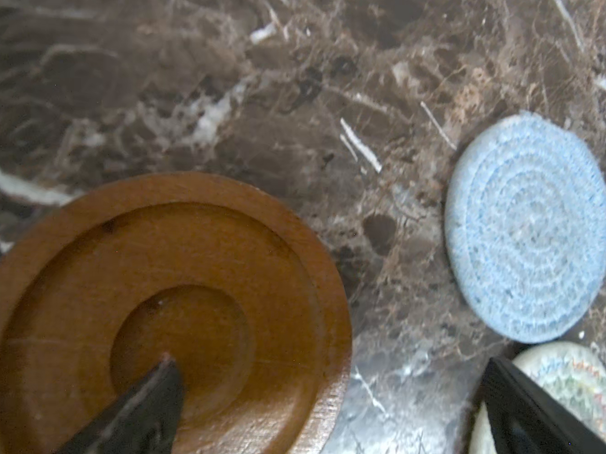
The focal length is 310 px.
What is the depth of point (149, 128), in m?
0.103
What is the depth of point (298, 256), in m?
0.102
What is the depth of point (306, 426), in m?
0.101
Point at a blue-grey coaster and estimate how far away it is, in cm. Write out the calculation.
Pixel: (529, 217)
Edge pixels: (514, 339), (541, 117)
Span in pixels = sqrt((541 - 514)**2 + (339 - 117)**2) = 224 px
Real span ~ 10.4 cm
Depth = focal length * real span / span in pixels = 310 * 10.4 / 224 = 14.4 cm
